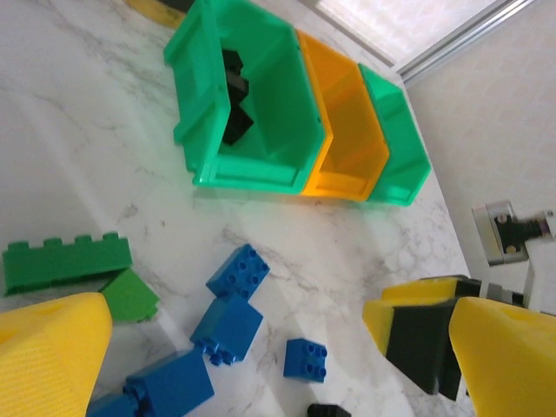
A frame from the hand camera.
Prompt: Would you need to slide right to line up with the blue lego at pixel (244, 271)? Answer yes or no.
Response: no

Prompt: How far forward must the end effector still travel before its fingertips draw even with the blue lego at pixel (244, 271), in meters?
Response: 0.146 m

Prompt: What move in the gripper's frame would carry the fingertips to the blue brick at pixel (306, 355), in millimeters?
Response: right: 22 mm; down: 182 mm; forward: 123 mm

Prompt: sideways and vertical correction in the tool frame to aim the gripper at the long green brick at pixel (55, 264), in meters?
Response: left: 0.124 m; down: 0.046 m

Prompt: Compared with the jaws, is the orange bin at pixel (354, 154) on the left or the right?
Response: right

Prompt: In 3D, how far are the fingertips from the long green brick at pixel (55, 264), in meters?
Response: 0.152 m

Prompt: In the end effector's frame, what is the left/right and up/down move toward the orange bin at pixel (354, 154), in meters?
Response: right: 0.092 m; down: 0.084 m

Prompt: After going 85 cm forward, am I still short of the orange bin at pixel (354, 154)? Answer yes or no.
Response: no

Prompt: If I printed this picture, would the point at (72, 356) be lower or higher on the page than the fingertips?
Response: lower

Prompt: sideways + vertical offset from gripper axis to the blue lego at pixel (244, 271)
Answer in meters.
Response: left: 0.030 m; down: 0.109 m

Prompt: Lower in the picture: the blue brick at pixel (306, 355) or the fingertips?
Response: the blue brick at pixel (306, 355)

